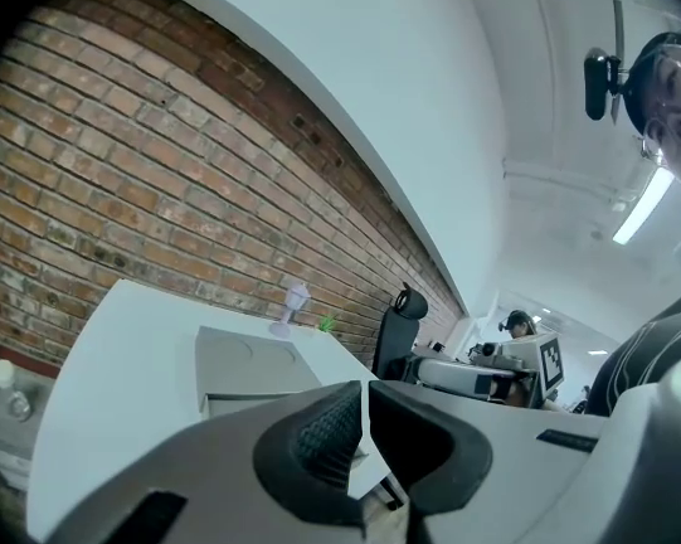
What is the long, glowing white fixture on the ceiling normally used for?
It is used to light up the room.
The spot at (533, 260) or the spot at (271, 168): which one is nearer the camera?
the spot at (271, 168)
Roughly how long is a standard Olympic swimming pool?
50 metres
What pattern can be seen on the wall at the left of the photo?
It has rows of reddish-brown and tan bricks separated by mortar lines.
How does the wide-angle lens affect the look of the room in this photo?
It bends and stretches the scene, so straight edges look curved or tilted.
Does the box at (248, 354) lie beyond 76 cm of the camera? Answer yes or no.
no
